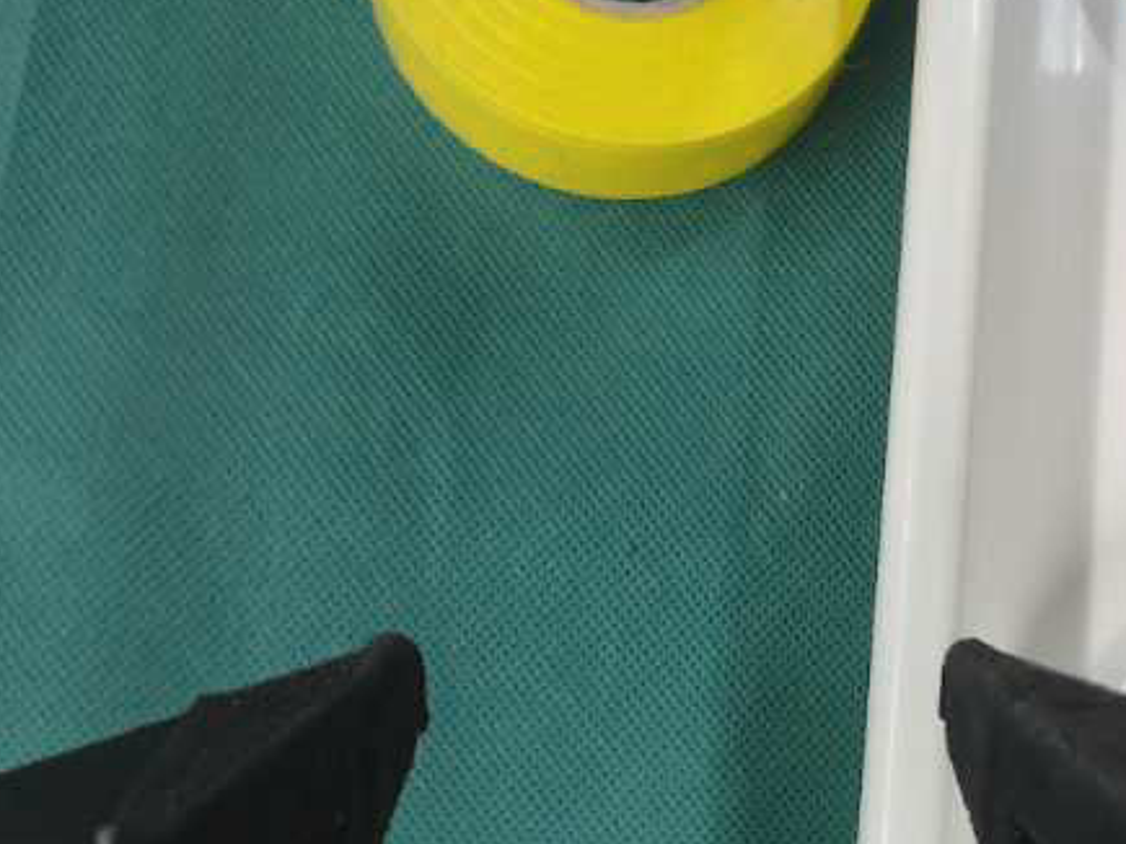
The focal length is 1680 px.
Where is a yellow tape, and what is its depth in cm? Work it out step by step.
Pixel: (594, 97)
Opposite edges: (415, 89), (824, 89)
Size in the image = 824 − 415 = 409 px
Actual size ≈ 5.8 cm
Depth = focal length × actual size ÷ size in the image = 1680 × 5.8 ÷ 409 = 23.8 cm
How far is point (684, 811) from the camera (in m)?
0.238
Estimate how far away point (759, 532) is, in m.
0.246
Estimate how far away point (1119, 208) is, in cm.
25.9
